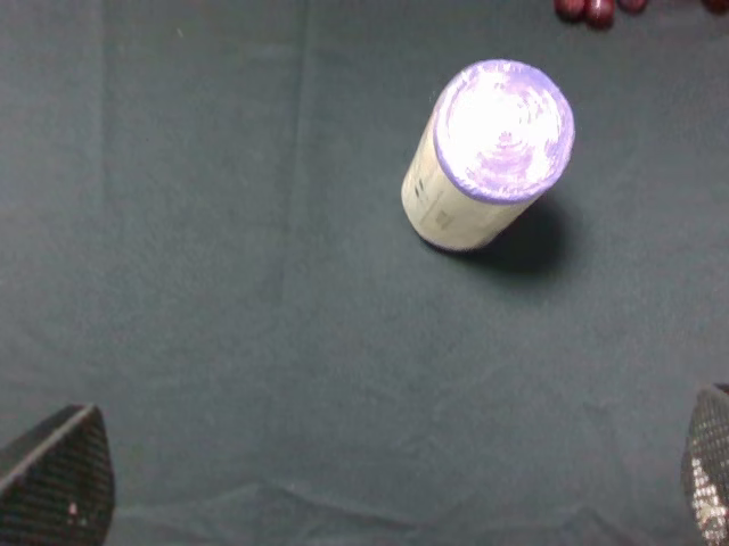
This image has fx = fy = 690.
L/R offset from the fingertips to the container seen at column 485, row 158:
Right 4.7 cm
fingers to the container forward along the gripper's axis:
19.3 cm
